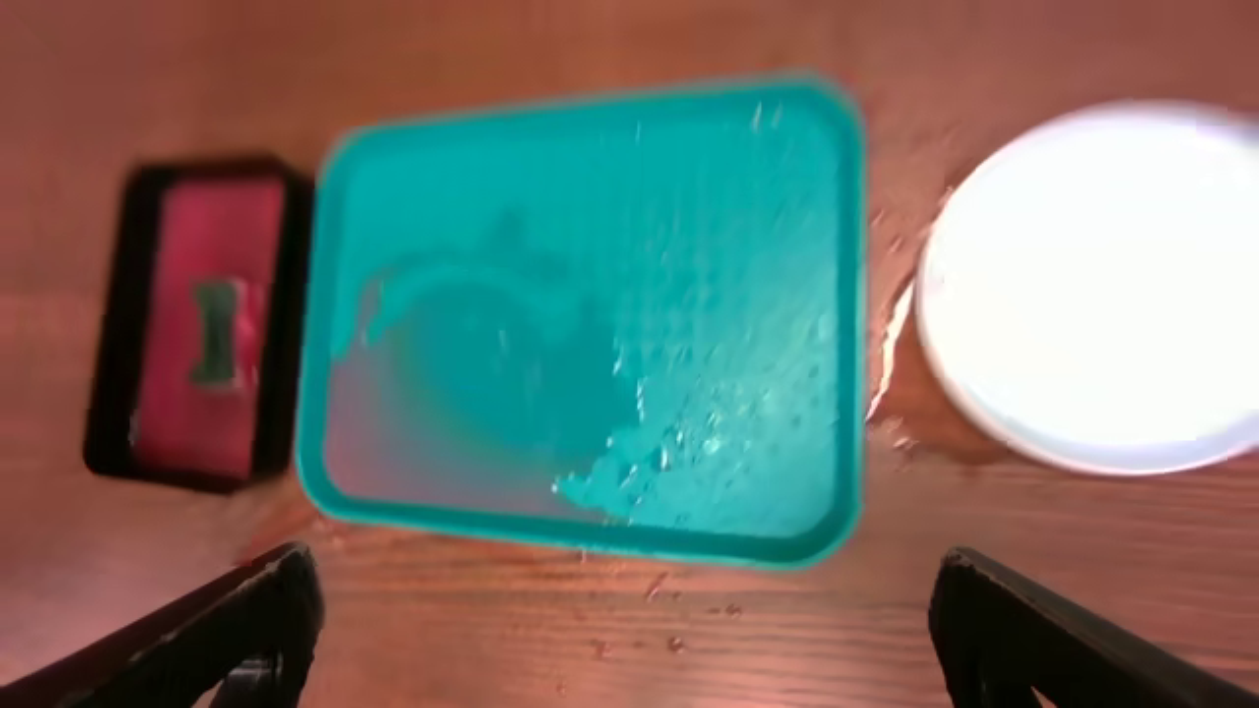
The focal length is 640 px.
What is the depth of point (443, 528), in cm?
45.3
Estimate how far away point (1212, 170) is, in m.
0.327
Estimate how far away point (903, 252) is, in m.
0.379
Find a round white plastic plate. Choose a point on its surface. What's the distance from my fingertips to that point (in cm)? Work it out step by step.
Where the fingertips would meet: at (622, 586), depth ≈ 9.5 cm
Round white plastic plate: at (1102, 295), depth ≈ 33.9 cm
Ahead = object depth - fingertip depth = 33.9 - 9.5 = 24.4 cm
Right of the fingertips ≈ 25.7 cm
Down from the fingertips ≈ -6.5 cm
Total distance = √(ahead² + right² + down²) = √(24.4² + 25.7² + (-6.5)²) = 36.0 cm
